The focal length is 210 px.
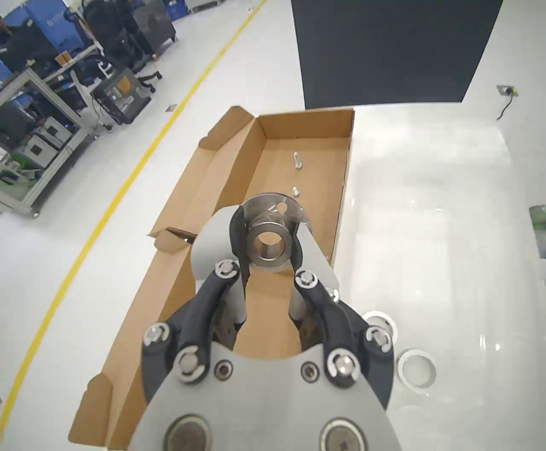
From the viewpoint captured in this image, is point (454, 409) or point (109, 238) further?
point (109, 238)

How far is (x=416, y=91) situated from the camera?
0.865 m

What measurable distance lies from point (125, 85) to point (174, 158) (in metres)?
1.435

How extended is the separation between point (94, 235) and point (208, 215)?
5.849ft

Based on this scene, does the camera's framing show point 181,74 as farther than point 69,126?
Yes

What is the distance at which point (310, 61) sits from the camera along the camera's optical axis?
0.907 m

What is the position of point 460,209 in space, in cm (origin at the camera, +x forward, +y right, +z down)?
(31.5, 31.5, -3.1)

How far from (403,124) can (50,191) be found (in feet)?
10.517

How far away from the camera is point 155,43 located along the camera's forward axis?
309.2cm

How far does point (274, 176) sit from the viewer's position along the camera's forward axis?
46.0cm

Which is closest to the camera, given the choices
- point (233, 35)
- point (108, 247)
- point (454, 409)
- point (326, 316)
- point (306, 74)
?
point (326, 316)

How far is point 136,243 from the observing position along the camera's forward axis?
1.442 metres

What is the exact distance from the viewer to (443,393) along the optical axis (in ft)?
0.731

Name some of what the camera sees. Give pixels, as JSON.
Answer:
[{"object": "silver metal flanged bushing", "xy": [273, 209]}]

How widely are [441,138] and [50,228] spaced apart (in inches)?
110.36

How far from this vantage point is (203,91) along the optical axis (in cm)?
221.8

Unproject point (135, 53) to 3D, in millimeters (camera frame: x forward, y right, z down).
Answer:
(2411, -1668, -2225)

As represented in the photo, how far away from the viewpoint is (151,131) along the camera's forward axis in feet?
6.943
